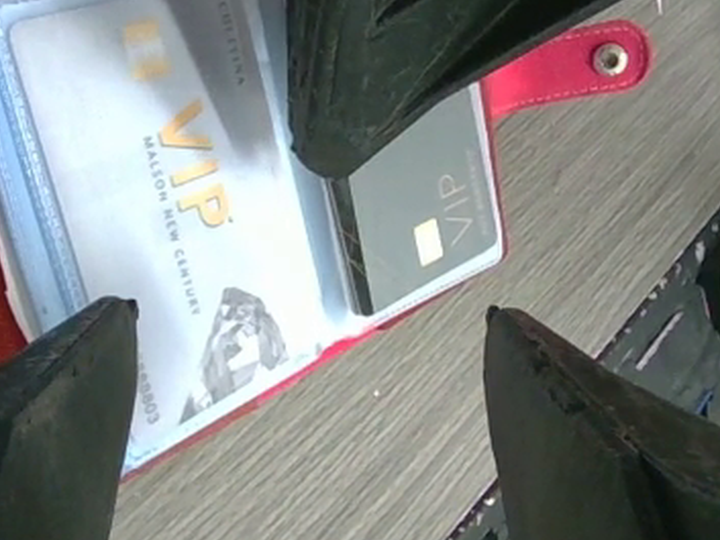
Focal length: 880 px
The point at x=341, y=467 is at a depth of 9.2 in.
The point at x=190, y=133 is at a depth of 7.2 in.
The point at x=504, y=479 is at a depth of 5.3 in.
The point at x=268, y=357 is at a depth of 7.8 in.
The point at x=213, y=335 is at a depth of 7.4 in.
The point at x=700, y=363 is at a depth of 14.7 in.
